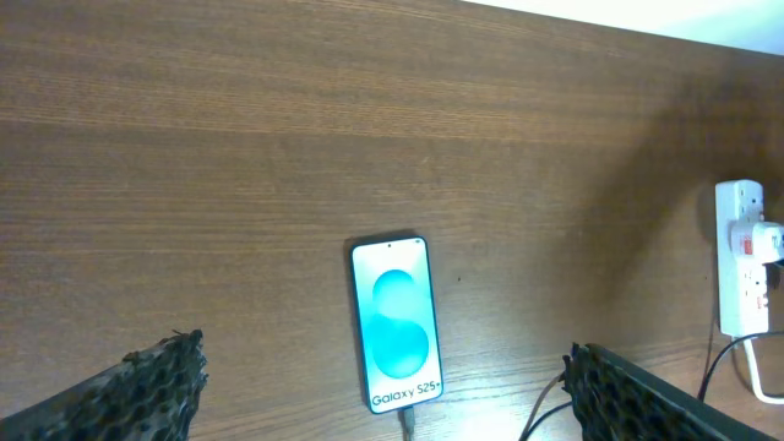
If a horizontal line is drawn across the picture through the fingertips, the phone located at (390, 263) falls above it.
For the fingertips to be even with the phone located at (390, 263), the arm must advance 25 cm.
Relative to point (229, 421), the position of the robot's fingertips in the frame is higher.
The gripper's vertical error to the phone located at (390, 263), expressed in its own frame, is 13 cm down.
